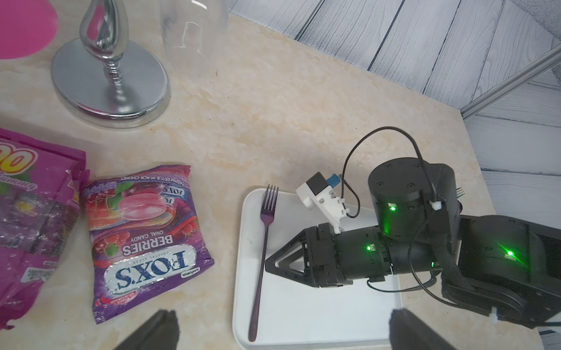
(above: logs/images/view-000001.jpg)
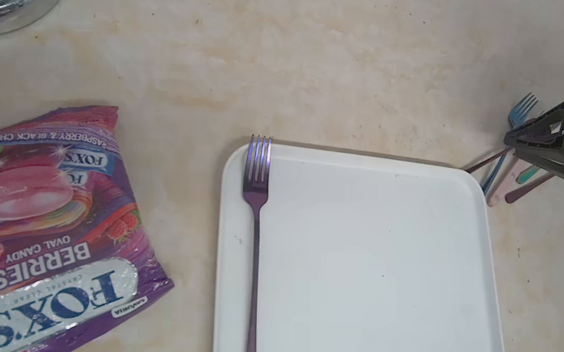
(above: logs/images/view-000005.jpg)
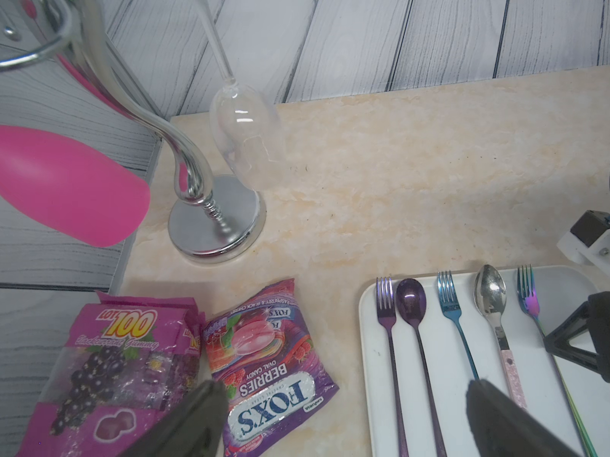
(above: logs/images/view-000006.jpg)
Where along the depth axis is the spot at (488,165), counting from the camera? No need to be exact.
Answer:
Around 40 centimeters.
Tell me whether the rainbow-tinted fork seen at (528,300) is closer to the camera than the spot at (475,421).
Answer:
No.
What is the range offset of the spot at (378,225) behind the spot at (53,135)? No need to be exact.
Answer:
Around 13 centimeters.
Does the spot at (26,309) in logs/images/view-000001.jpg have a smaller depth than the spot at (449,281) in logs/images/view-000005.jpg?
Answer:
Yes.
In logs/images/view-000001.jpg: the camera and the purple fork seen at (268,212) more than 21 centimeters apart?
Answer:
Yes.
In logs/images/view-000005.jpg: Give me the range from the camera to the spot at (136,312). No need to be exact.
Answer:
Around 27 centimeters.
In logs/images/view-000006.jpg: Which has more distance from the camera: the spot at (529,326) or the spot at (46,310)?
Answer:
The spot at (46,310).
